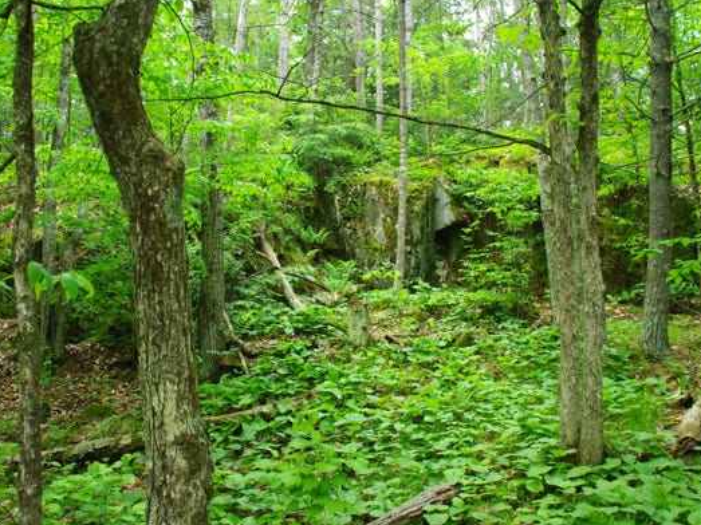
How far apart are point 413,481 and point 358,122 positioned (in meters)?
11.4

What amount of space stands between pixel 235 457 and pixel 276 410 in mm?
865

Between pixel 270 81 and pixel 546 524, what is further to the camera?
pixel 270 81

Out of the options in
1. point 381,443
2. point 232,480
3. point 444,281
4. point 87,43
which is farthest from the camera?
point 444,281

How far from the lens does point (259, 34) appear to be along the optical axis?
22887mm

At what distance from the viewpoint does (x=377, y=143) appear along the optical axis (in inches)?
576

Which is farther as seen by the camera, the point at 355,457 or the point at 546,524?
the point at 355,457

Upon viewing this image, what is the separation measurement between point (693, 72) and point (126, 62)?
601cm

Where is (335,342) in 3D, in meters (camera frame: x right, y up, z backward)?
(-0.24, -1.29, -8.36)

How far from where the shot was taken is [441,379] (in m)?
6.56

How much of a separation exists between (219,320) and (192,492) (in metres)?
4.90

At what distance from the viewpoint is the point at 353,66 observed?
74.8ft

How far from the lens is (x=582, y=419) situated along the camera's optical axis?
156 inches

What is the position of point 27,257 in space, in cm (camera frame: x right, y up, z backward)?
(-149, 2, -237)

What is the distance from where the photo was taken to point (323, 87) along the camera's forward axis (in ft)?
51.2

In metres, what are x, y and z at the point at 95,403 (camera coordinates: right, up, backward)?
(-3.51, -1.95, -7.11)

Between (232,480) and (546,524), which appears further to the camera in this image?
(232,480)

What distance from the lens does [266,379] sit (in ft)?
22.1

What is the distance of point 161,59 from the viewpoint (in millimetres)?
5803

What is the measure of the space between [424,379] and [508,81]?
20.6 m

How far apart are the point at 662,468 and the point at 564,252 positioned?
1.73m

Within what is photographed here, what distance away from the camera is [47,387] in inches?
305

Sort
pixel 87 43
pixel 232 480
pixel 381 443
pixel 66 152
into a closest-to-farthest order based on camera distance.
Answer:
1. pixel 87 43
2. pixel 232 480
3. pixel 381 443
4. pixel 66 152
